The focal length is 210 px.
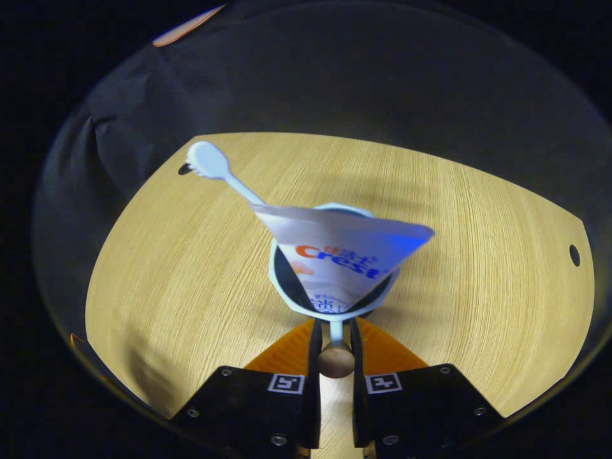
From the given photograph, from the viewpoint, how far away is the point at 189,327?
197mm

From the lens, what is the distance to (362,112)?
0.277 meters

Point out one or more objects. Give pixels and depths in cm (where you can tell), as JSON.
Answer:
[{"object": "cup", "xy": [336, 331]}, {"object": "toothbrush", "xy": [217, 169]}, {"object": "toothpaste", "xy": [340, 258]}, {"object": "desktop", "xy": [484, 255], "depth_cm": 18.9}]

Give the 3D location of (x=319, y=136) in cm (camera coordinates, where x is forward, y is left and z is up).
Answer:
(36.4, -2.1, 20.9)

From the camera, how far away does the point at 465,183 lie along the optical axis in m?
0.256

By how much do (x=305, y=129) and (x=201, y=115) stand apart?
0.871ft

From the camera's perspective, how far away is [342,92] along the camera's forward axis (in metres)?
0.252

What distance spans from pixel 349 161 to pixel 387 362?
0.313m

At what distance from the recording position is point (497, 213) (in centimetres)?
21.6

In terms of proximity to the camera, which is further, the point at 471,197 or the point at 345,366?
the point at 471,197

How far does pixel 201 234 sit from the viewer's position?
27.1 centimetres

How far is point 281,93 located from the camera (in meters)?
0.282

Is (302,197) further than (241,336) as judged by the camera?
Yes

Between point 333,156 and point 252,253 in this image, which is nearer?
point 252,253

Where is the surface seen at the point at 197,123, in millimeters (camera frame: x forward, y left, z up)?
(395, 281, 298)

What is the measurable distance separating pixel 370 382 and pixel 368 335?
5.6 centimetres

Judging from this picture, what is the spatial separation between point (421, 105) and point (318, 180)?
0.700 feet

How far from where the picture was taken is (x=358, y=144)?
335 millimetres
